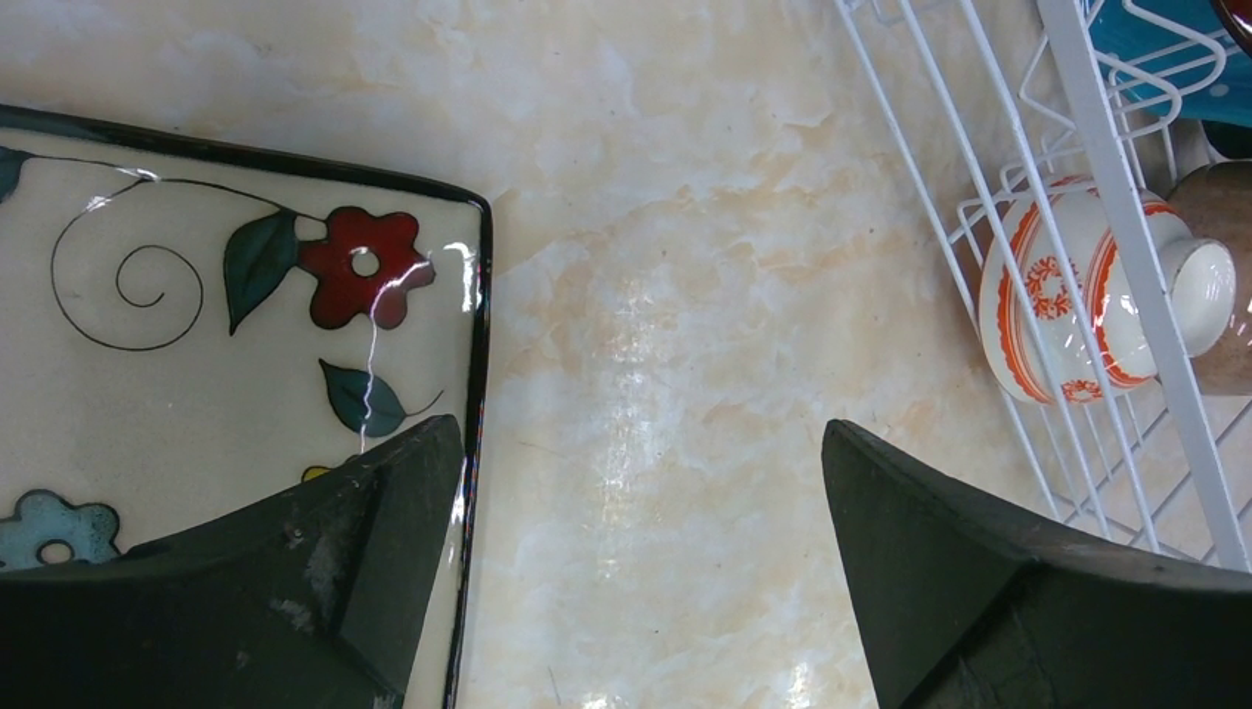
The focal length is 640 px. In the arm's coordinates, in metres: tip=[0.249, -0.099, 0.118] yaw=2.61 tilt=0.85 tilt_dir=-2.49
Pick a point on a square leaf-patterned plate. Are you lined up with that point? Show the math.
Square leaf-patterned plate: at (245, 287)
Spot straight below the gripper: (528, 380)
Error right in the picture: about -0.091 m
Error up in the picture: about 0.035 m
Picture right, in the arm's axes = (cos(yaw), sin(yaw)) = (cos(2.61), sin(2.61)) = (-0.862, 0.507)
Picture up, in the arm's axes = (-sin(yaw), cos(yaw)) = (-0.507, -0.862)
Move = error right * picture right + error up * picture up = -0.091 * (-0.862, 0.507) + 0.035 * (-0.507, -0.862) = (0.061, -0.076) m
New position = tip + move = (0.249, -0.099) + (0.061, -0.076) = (0.310, -0.175) m
Length of the move = sqrt(0.061^2 + (-0.076)^2) = 0.097 m
Lined up (within 0.02 m)? 0.097 >= 0.02, so no
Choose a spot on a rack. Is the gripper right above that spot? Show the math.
Rack: at (1175, 491)
Spot straight below the gripper: (528, 380)
Error right in the picture: about 0.424 m
Error up in the picture: about -0.094 m
Picture right, in the arm's axes = (cos(yaw), sin(yaw)) = (cos(2.61), sin(2.61)) = (-0.862, 0.507)
Picture up, in the arm's axes = (-sin(yaw), cos(yaw)) = (-0.507, -0.862)
Move = error right * picture right + error up * picture up = 0.424 * (-0.862, 0.507) + (-0.094) * (-0.507, -0.862) = (-0.318, 0.296) m
New position = tip + move = (0.249, -0.099) + (-0.318, 0.296) = (-0.069, 0.197) m
Length of the move = sqrt((-0.318)^2 + 0.296^2) = 0.434 m
Lined up (within 0.02 m)? 0.434 >= 0.02, so no
